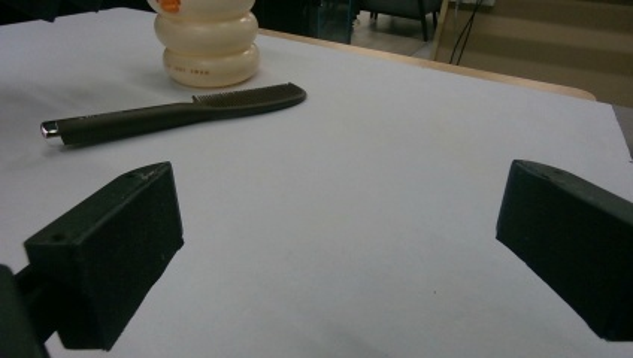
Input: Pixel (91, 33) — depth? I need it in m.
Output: 0.48 m
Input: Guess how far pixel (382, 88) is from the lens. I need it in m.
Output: 0.35 m
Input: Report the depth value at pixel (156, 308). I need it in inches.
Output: 6 in
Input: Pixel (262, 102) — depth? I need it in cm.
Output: 30 cm
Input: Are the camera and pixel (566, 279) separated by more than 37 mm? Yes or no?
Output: yes
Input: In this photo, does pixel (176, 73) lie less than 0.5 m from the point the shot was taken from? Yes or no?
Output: yes
